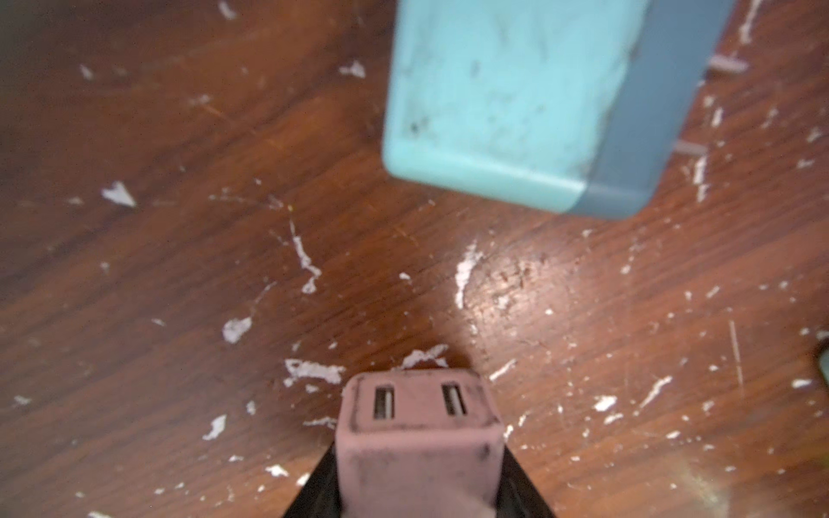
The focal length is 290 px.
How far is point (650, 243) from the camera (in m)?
0.08
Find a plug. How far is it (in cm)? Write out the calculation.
Location: (419, 407)
Endpoints: (335, 443), (504, 443)
Span in pixels = 504 - 335 = 169 px
True span ≈ 3.9 cm
Distance from the camera = focal length · true span / span in pixels = 290 · 3.9 / 169 = 6.7 cm
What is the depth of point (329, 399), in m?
0.09
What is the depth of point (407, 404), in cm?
7.4
